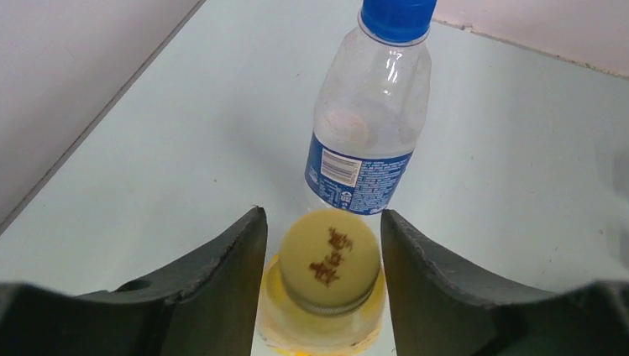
Question: Which is at less depth: the yellow cap at (331, 261) or pixel (431, 50)?
Answer: yellow cap at (331, 261)

Question: Am I right that the orange-yellow bottle at (321, 337) is closer to the camera than pixel (24, 140), or not?
Answer: Yep.

Question: Tell which is farther away: the blue cap at (400, 2) or pixel (104, 42).
Answer: pixel (104, 42)

Question: What's the distance to pixel (511, 23) from the camera position in centimeters? Round it.
Answer: 48

